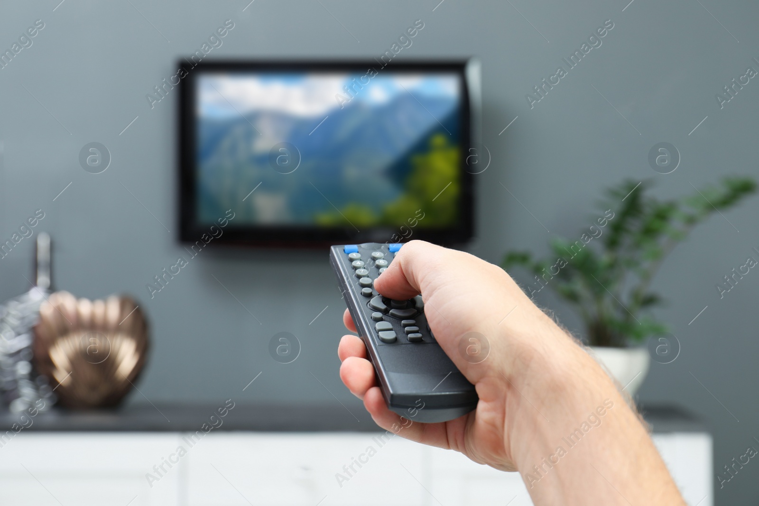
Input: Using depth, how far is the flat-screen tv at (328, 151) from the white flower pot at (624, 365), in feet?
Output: 3.1 ft.
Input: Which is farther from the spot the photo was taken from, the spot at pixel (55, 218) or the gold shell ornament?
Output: The spot at pixel (55, 218).
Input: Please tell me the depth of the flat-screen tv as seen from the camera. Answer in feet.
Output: 6.7 ft.
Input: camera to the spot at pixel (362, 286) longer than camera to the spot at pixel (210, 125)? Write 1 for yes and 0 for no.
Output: 0
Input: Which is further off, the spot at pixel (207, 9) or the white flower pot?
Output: The spot at pixel (207, 9).
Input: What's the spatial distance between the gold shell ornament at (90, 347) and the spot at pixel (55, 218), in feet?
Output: 1.6 ft.
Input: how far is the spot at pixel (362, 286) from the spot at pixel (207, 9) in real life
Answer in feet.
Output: 4.2 ft.
